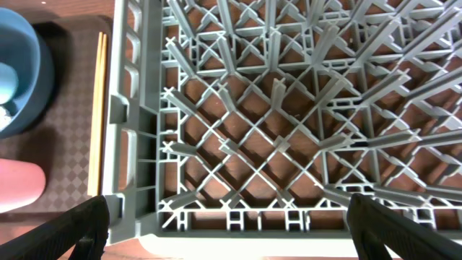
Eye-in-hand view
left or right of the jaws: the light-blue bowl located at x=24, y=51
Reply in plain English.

I'd say left.

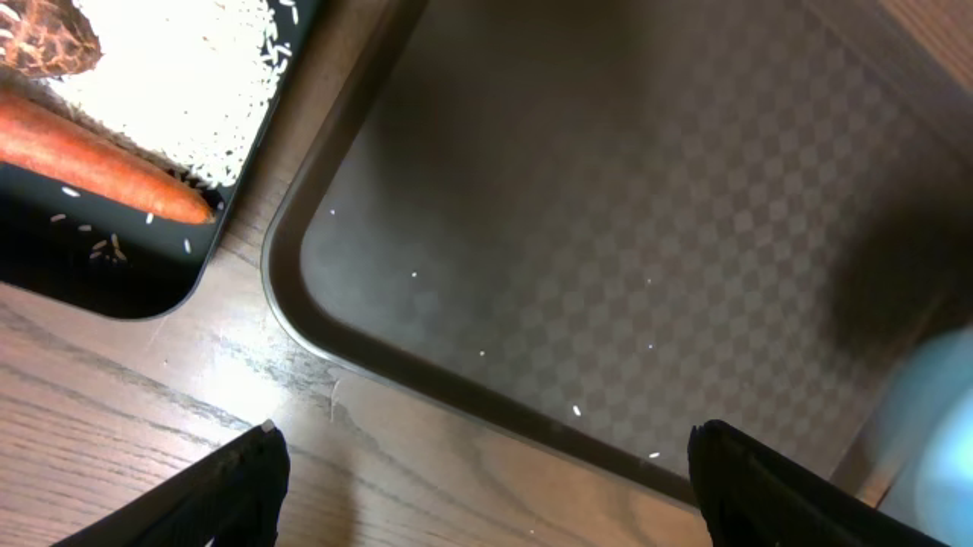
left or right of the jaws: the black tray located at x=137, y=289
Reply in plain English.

I'd say left.

